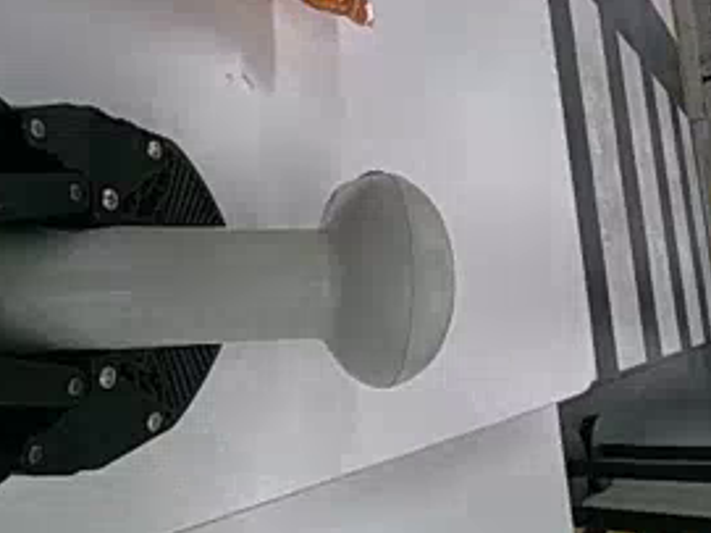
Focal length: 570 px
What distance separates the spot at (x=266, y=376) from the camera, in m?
~0.24 metres
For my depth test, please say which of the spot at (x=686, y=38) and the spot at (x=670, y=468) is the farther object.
The spot at (x=686, y=38)
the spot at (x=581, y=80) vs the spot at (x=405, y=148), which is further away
The spot at (x=581, y=80)
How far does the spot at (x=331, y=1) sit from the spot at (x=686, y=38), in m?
~6.87 metres
